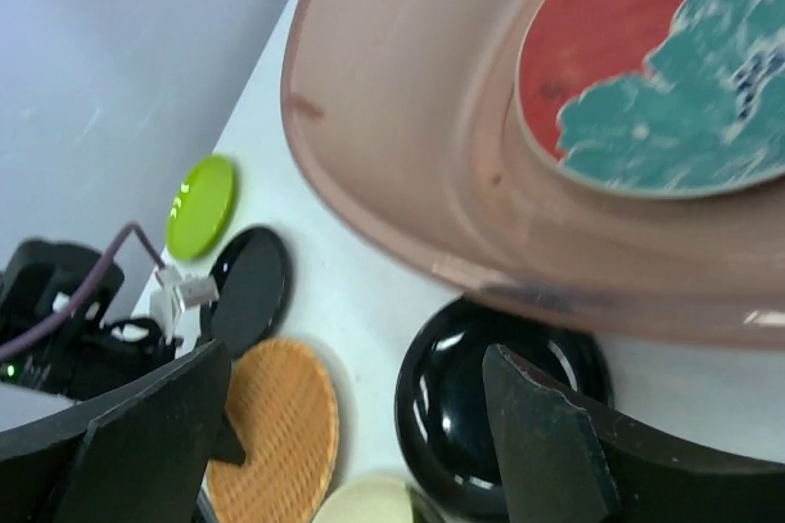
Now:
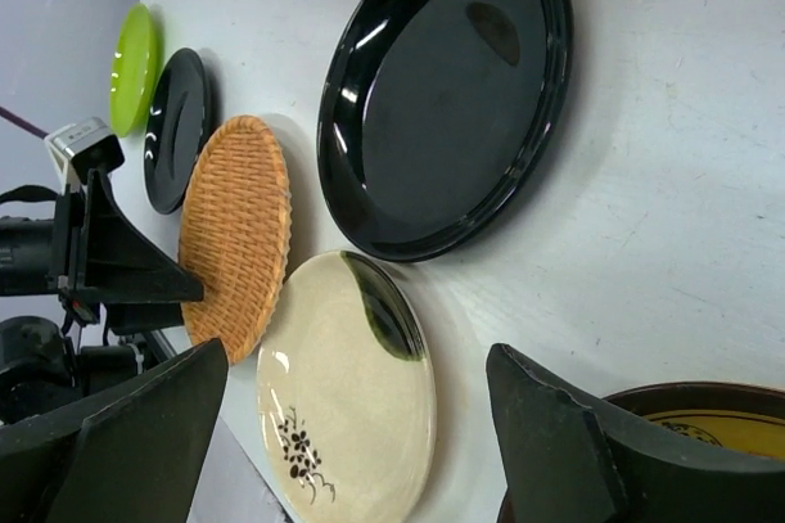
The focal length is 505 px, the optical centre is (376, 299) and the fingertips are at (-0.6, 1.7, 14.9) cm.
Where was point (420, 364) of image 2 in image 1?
out of view
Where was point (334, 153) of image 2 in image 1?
[409, 412]
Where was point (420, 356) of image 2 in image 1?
out of view
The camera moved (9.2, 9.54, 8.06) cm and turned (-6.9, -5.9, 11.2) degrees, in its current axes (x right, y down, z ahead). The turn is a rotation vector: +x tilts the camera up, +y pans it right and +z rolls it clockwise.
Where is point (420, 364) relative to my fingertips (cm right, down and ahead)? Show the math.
Match in image 1: out of view, so can't triangulate
Depth by eye ≈ 23.2 cm
Right of the camera = (x - centre x) * depth / focal length = (420 - 376) * 23.2 / 505 = 2.0 cm
Down from the camera = (y - centre y) * depth / focal length = (364 - 299) * 23.2 / 505 = 3.0 cm
Offset = (right, down, depth) - fingertips = (2.0, 3.0, 23.2) - (-0.6, 1.7, 14.9) = (2.6, 1.3, 8.3) cm
Is that point where the fingertips would close? no
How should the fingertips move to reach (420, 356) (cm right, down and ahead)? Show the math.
Match in image 1: out of view, so can't triangulate
Depth by eye ≈ 23.0 cm
Right of the camera = (x - centre x) * depth / focal length = (420 - 376) * 23.0 / 505 = 2.0 cm
Down from the camera = (y - centre y) * depth / focal length = (356 - 299) * 23.0 / 505 = 2.6 cm
Offset = (right, down, depth) - fingertips = (2.0, 2.6, 23.0) - (-0.6, 1.7, 14.9) = (2.6, 0.9, 8.1) cm
Is that point where the fingertips would close? no
